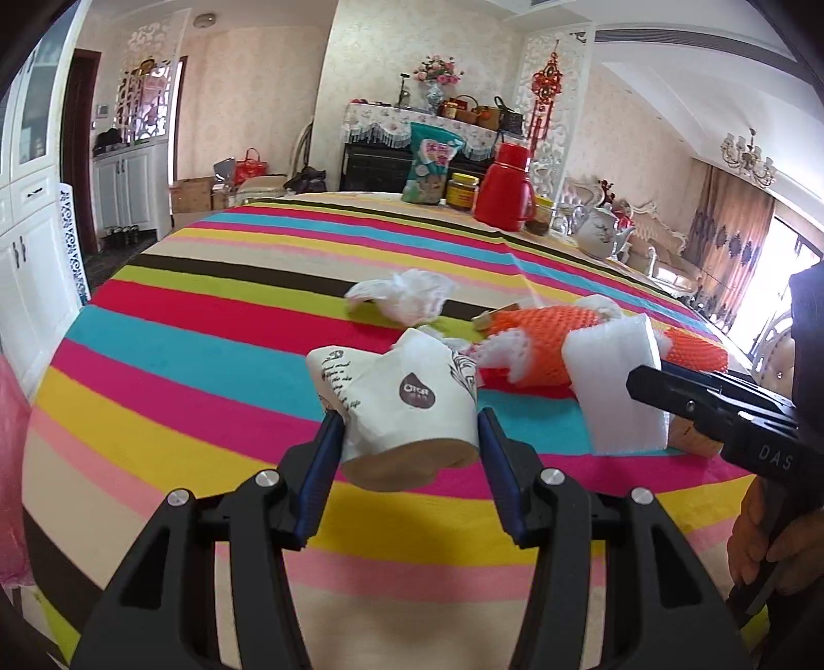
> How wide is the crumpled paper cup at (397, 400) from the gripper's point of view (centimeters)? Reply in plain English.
To grasp the crumpled paper cup at (397, 400), the gripper must open about 5.0 cm.
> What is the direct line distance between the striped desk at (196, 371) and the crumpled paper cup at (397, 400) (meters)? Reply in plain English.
The crumpled paper cup at (397, 400) lies at a distance from the striped desk at (196, 371) of about 0.203 m.
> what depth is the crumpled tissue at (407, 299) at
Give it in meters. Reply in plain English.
In camera coordinates, the crumpled tissue at (407, 299) has a depth of 0.296 m.
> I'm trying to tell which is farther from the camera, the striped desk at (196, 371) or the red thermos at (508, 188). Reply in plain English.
Seen from the camera, of the striped desk at (196, 371) and the red thermos at (508, 188) the further one is the red thermos.
